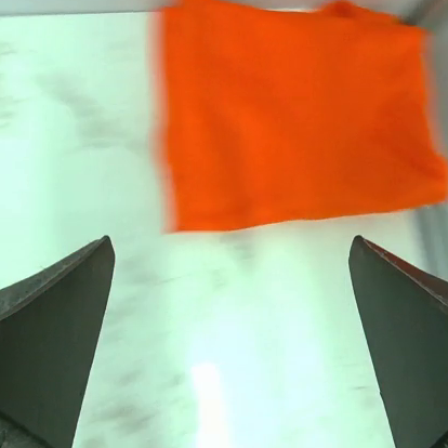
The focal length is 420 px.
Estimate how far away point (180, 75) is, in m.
0.35
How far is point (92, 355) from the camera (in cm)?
12.8
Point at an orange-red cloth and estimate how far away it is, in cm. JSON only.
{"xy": [295, 118], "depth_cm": 35.6}
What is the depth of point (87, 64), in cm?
35.8
